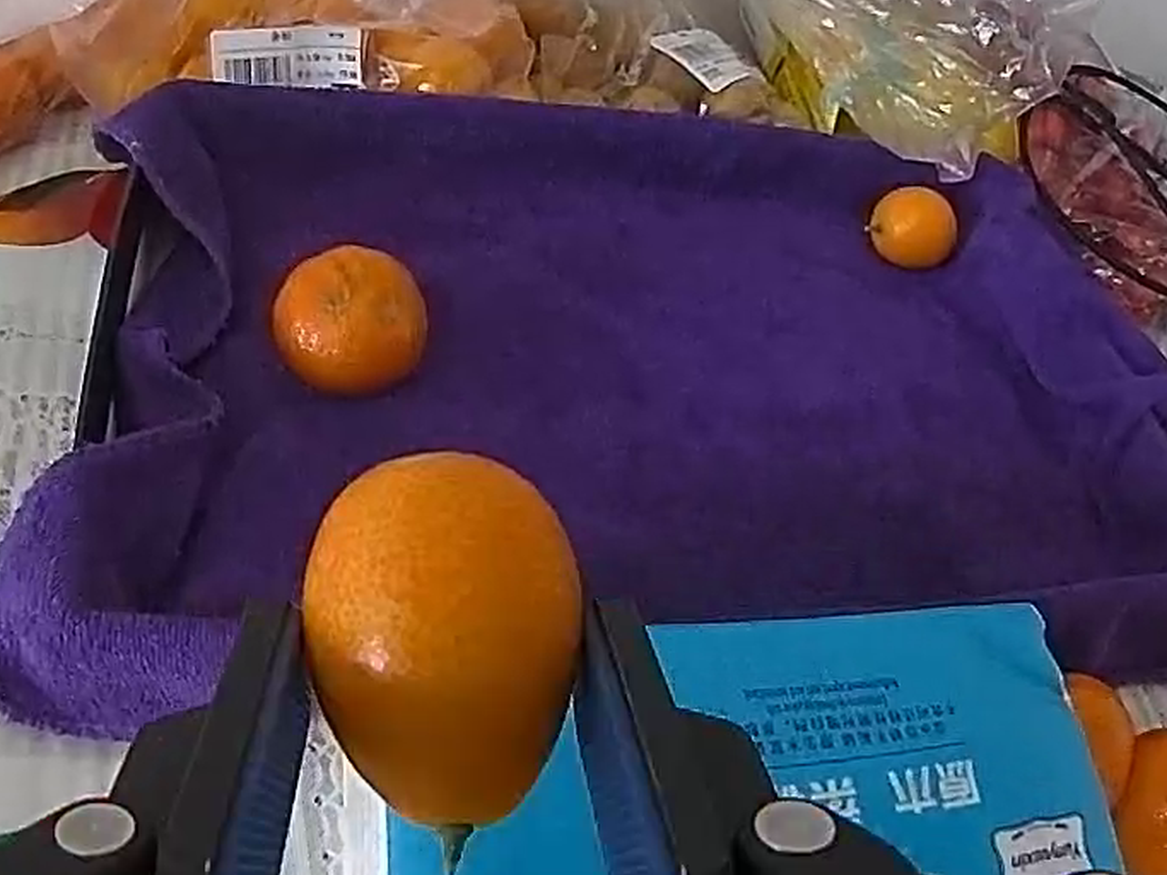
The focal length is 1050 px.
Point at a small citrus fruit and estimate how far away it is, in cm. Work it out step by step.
Position in the image: (347, 313)
Edge pixels: (279, 352), (418, 292)
Apparent size = √((418 − 279)² + (352 − 292)²) = 151 px
True size ≈ 4.1 cm
Distance from the camera = focal length × true size / apparent size = 1050 × 4.1 / 151 = 28.5 cm
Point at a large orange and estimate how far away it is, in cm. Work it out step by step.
Position in the image: (441, 576)
Edge pixels: (327, 511), (554, 738)
Apparent size = √((554 − 327)² + (738 − 511)²) = 321 px
True size ≈ 3.5 cm
Distance from the camera = focal length × true size / apparent size = 1050 × 3.5 / 321 = 11.4 cm
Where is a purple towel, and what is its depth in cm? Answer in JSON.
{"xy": [756, 421], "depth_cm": 31.3}
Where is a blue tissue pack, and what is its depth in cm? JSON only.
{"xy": [935, 730], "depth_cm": 18.2}
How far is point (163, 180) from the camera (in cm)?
31.2
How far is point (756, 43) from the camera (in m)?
0.451
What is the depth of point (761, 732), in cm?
17.9
